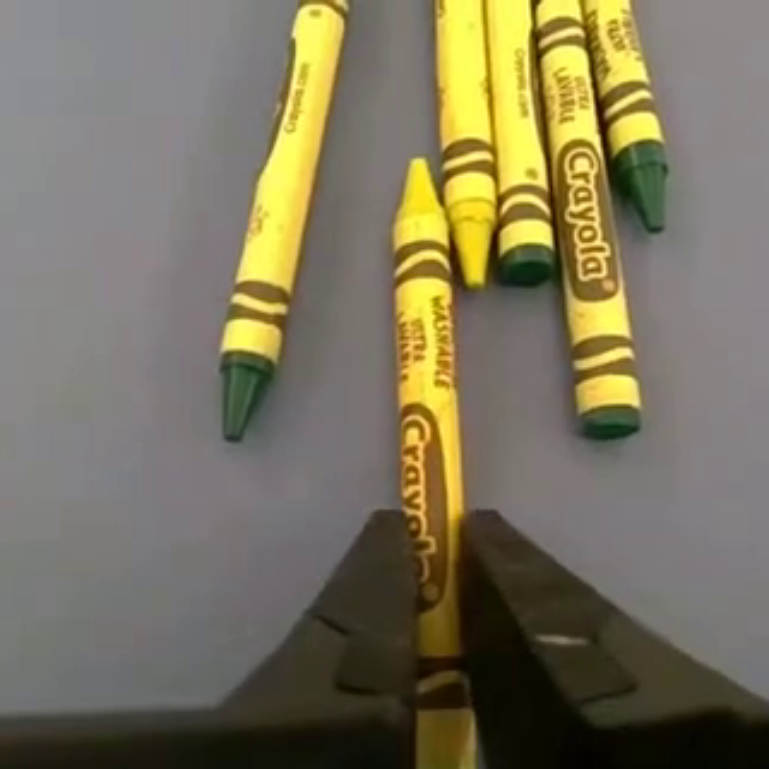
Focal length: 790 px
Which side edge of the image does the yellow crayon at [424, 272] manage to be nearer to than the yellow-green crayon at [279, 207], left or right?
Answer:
right
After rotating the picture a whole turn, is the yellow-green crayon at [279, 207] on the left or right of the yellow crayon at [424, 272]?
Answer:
left
